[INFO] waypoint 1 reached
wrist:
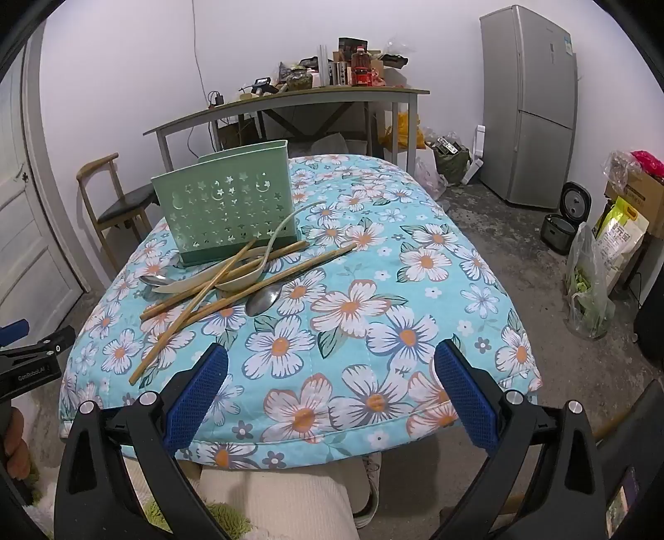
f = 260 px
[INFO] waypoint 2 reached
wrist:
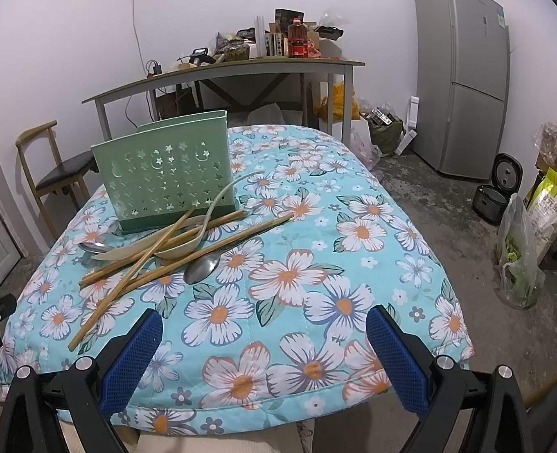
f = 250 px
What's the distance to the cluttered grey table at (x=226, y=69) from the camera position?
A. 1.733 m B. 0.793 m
B
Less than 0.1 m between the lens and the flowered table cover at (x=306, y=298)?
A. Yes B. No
B
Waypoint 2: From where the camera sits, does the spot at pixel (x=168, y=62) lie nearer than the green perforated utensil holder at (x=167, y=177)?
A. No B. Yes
A
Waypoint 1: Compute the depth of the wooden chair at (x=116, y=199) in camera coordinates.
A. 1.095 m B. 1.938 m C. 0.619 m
A
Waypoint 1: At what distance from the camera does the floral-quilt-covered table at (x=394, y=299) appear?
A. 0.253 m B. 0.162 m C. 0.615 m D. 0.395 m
A
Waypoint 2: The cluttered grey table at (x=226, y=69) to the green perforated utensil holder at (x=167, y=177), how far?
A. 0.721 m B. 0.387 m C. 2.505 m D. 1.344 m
A
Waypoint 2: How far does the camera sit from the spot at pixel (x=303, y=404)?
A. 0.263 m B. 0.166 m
B
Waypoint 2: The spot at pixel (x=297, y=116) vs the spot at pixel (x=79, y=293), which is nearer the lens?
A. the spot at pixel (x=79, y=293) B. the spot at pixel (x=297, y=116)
A
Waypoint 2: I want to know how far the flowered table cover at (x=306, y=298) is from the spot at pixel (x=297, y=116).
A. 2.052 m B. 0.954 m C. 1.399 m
C
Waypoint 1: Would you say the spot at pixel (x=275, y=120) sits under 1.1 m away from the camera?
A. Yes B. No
B
